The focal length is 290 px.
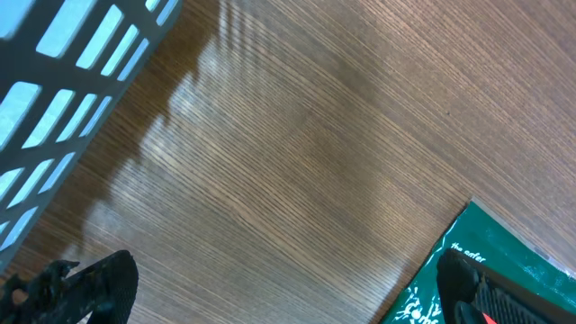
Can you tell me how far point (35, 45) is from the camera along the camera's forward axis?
83mm

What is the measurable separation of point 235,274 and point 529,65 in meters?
0.302

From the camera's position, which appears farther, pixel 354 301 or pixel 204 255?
pixel 354 301

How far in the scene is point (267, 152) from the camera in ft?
0.731

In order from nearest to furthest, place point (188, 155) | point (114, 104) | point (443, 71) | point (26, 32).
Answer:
point (26, 32)
point (114, 104)
point (188, 155)
point (443, 71)

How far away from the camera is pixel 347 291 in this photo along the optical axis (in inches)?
9.52

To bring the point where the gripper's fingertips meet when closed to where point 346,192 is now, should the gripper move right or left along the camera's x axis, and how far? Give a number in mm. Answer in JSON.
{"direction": "right", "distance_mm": 47}

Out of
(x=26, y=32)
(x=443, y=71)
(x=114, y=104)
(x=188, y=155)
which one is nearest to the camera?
(x=26, y=32)

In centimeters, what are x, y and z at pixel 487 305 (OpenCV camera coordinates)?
(4.8, 3.4, 7.0)

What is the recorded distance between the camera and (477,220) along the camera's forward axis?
0.254 metres

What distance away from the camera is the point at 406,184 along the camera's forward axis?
24.1 centimetres

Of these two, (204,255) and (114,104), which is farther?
(204,255)

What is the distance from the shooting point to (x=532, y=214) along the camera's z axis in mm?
262

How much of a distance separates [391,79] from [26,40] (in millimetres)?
219

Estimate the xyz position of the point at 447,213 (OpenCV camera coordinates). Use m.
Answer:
(0.136, 0.044, 0.249)

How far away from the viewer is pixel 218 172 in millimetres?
219

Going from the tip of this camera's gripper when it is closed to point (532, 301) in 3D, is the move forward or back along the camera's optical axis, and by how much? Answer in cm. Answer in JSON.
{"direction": "back", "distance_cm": 2.9}

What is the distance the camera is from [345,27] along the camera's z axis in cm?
22.3

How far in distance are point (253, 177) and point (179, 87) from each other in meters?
0.084

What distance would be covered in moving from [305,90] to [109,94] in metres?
0.129

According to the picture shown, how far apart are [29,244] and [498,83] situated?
0.384 metres

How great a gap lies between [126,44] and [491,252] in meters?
0.317

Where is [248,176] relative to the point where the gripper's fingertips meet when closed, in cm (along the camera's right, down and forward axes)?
(-3.0, -2.3, 12.7)

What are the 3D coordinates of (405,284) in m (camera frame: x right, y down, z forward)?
(0.099, 0.105, 0.249)

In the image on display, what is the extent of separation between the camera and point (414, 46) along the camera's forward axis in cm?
23.2

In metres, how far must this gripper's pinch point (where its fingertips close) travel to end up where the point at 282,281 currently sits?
0.151

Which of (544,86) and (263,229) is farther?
(544,86)
